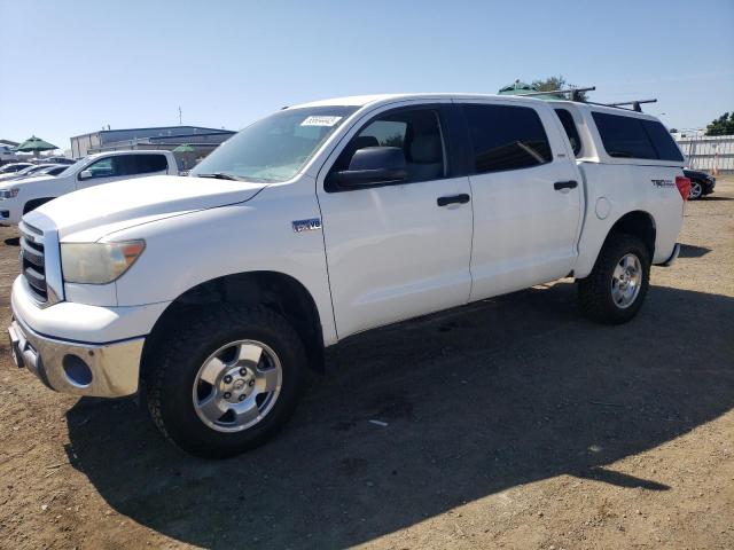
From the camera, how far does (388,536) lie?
8.29ft

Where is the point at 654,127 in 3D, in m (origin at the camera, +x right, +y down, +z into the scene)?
(2.82, -1.45, 5.52)

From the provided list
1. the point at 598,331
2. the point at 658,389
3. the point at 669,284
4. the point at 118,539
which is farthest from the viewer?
the point at 669,284

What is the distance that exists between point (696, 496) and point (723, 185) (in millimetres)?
22648

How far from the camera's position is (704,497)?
2.76m

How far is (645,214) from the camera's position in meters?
5.28

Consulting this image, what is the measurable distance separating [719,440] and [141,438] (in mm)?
3435

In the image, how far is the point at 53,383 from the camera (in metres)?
2.83

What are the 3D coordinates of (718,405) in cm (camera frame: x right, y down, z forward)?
(232, 86, 372)

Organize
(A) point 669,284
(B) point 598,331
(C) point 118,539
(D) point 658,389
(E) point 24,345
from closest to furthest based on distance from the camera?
(C) point 118,539 < (E) point 24,345 < (D) point 658,389 < (B) point 598,331 < (A) point 669,284

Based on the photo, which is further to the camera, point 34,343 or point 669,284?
point 669,284

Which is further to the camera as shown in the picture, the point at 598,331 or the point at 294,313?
the point at 598,331

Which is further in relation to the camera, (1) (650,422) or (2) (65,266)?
(1) (650,422)

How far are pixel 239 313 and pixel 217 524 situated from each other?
41.1 inches

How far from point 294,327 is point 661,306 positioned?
13.9ft

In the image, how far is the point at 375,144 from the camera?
12.7ft

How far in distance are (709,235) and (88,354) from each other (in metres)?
10.8

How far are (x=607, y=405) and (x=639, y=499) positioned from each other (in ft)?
3.35

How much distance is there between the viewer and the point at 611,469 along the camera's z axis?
2994 millimetres

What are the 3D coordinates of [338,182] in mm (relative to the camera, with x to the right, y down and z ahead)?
(-164, -539, 3289)

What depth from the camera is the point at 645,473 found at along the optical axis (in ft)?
9.69

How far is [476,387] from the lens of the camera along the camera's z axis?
158 inches

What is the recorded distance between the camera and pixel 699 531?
2.53 m
